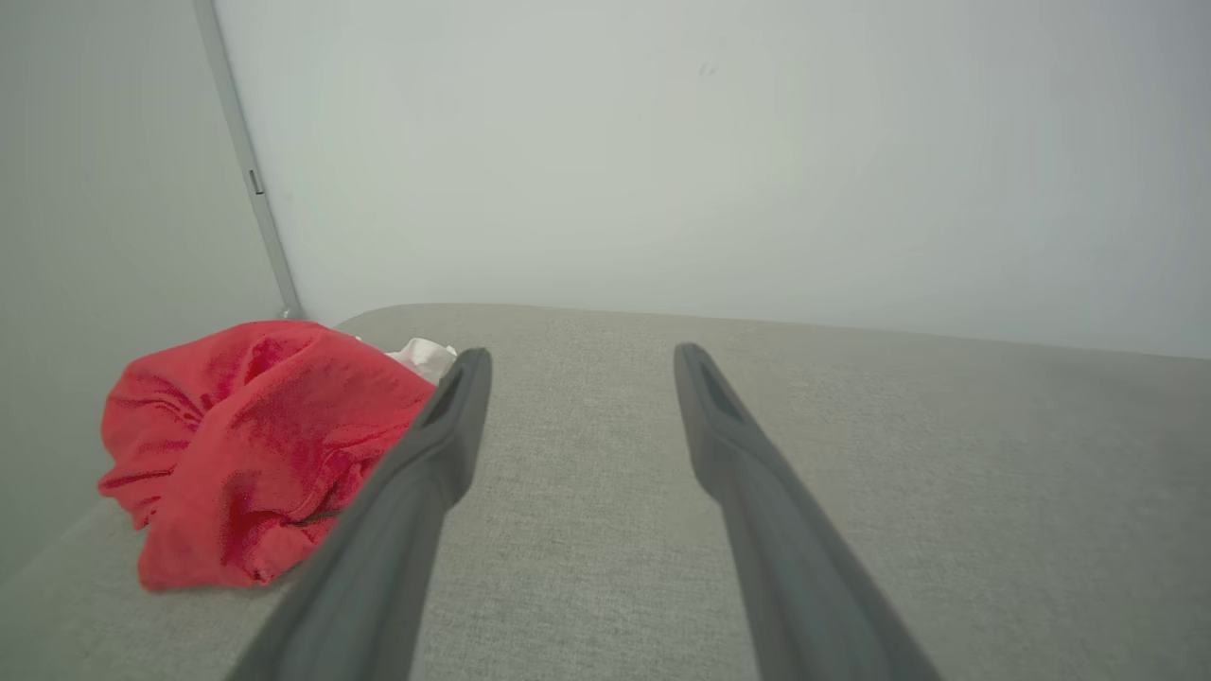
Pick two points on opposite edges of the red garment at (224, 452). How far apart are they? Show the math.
Real size: about 14.7 cm
Edge pixels: (138, 567), (321, 326)
Size in pixels = sqrt((321 - 138)^2 + (567 - 326)^2) = 303 px
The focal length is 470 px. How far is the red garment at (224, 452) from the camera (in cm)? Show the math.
Depth = focal length * real size / size in pixels = 470 * 14.7 / 303 = 22.8 cm
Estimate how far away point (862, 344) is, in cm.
44.9
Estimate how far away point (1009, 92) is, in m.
0.533
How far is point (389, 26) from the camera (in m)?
0.594
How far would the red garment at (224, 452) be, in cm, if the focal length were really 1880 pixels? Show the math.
Depth = focal length * real size / size in pixels = 1880 * 14.7 / 303 = 91.2 cm
